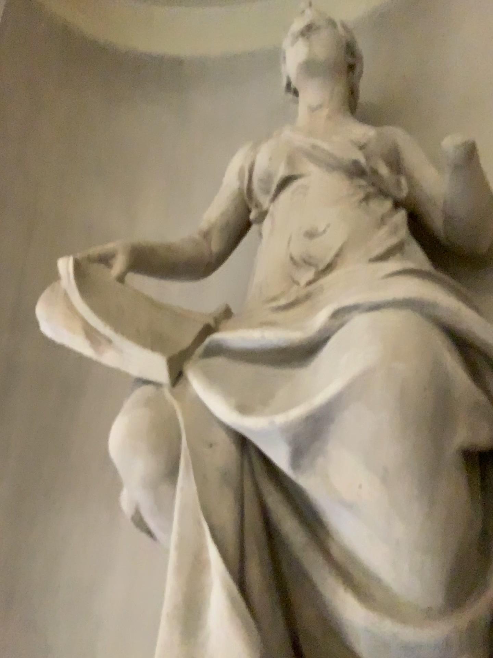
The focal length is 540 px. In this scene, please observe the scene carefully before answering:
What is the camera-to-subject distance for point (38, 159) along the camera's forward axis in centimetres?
287

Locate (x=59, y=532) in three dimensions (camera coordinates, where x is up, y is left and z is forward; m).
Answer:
(-0.88, 0.81, 2.32)

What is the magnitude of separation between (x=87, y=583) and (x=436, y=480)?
1.79 meters

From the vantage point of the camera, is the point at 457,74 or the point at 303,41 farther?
the point at 457,74

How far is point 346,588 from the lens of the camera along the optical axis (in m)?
1.10

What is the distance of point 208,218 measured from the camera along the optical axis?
90.4 inches

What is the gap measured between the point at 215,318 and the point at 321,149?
849 millimetres

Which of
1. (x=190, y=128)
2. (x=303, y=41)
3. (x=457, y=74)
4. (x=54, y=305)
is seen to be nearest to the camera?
(x=54, y=305)

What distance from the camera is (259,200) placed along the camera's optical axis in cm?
225

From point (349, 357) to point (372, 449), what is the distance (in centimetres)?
18

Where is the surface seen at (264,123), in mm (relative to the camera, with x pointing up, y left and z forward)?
(1223, -102, 3242)

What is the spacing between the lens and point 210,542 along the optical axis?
3.80 feet

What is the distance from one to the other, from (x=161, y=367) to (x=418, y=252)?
3.15ft

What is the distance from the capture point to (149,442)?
51.4 inches

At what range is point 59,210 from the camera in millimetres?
2854

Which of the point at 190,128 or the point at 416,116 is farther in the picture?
the point at 190,128

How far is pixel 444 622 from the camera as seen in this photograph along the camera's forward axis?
3.49 ft

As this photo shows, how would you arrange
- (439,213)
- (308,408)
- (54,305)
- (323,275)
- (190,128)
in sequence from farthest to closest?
(190,128)
(439,213)
(323,275)
(54,305)
(308,408)

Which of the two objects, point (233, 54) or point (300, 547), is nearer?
point (300, 547)

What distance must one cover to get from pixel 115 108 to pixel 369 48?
5.03 feet

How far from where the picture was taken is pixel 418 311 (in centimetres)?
117

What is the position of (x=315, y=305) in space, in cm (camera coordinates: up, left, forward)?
(6, -18, 146)

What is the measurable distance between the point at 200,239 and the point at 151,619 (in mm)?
1589
